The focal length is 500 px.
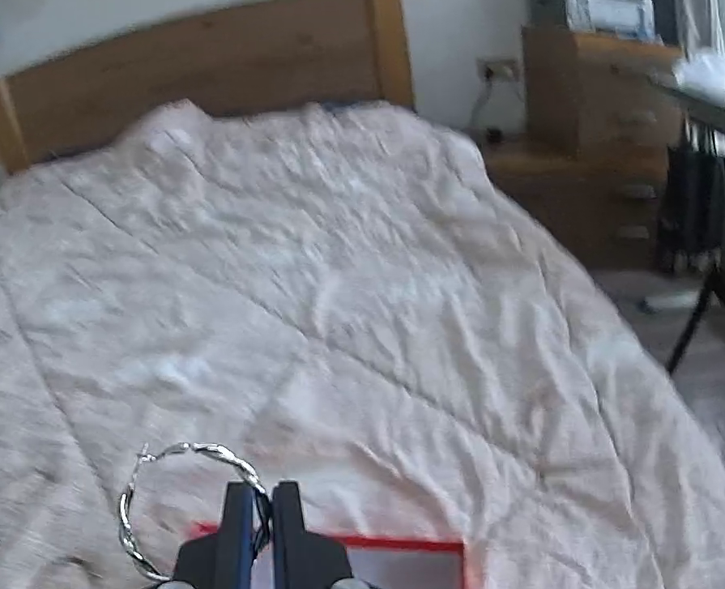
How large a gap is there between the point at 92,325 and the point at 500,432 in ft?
1.904

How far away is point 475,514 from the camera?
371mm

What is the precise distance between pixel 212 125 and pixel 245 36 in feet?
1.346

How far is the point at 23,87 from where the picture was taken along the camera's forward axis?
1.440 m

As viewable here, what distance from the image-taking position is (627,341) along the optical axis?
0.528m

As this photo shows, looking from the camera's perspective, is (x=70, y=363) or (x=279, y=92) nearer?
(x=70, y=363)

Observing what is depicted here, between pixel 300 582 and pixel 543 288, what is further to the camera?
pixel 543 288

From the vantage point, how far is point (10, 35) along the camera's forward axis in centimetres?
136.1

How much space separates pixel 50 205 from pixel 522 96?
5.514 ft

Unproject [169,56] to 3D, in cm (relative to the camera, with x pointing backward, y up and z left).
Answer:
(-149.9, 85.4, 61.8)

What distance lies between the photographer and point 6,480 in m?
0.405

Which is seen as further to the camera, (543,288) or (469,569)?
(543,288)

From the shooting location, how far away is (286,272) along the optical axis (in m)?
0.752

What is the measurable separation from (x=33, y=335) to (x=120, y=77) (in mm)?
1245

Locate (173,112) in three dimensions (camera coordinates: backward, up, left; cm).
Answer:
(-132.2, 55.4, 52.5)

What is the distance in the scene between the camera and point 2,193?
131.7 centimetres

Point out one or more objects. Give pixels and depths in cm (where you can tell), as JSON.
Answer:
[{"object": "wooden headboard", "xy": [205, 62], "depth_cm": 152.9}, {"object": "twisted silver hoop bracelet", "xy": [139, 516]}]

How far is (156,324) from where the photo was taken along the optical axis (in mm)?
647
